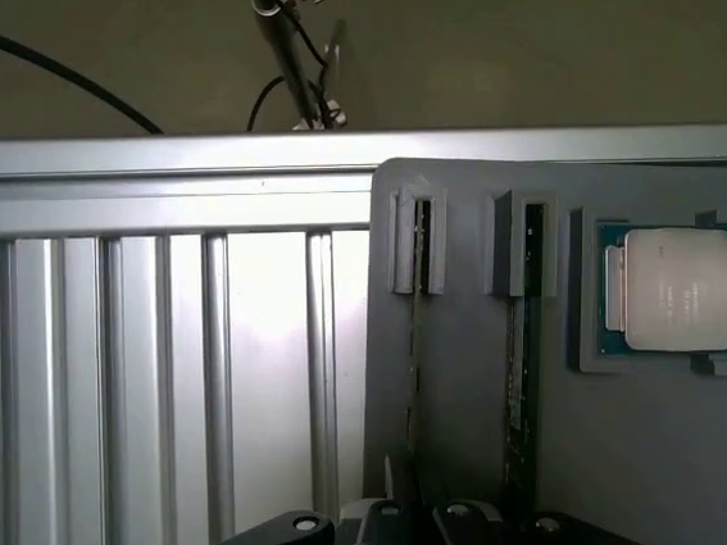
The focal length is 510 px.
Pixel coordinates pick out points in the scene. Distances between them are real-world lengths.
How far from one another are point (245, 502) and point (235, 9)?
1.104 meters

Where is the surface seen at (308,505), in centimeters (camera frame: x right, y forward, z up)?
(-2.1, 19.1, -8.9)

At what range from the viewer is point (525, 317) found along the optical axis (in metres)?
0.172

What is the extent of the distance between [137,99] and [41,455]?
102.6 cm

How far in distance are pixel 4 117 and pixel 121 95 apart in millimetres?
252

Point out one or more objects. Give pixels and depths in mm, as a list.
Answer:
- processor chip (676, 289): 170 mm
- grey holder tray (680, 469): 181 mm
- ribbed aluminium table (155, 378): 193 mm

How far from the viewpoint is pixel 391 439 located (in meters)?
0.180

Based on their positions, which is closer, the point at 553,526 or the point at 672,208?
the point at 553,526

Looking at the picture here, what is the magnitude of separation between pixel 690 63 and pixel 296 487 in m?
1.245

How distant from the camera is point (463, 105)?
1.055 meters

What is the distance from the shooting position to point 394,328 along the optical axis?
18.2 cm

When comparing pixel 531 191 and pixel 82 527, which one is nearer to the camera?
pixel 531 191

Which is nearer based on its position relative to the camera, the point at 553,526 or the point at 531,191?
the point at 553,526

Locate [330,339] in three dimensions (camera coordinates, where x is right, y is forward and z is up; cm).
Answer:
(-1.3, 19.5, -2.6)

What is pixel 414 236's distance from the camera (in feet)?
0.551

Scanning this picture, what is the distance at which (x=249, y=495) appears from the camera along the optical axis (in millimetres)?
191

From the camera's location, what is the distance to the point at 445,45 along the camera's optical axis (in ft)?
3.482

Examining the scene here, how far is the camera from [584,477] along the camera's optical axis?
181 millimetres
